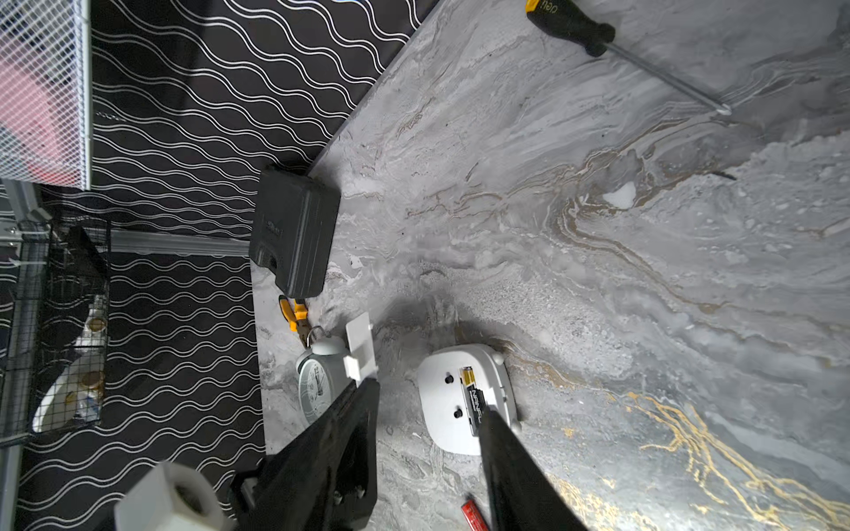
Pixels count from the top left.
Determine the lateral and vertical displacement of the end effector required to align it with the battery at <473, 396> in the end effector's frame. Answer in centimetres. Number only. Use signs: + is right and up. (5.6, -14.3)
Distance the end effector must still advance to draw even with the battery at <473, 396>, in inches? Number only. 5.3
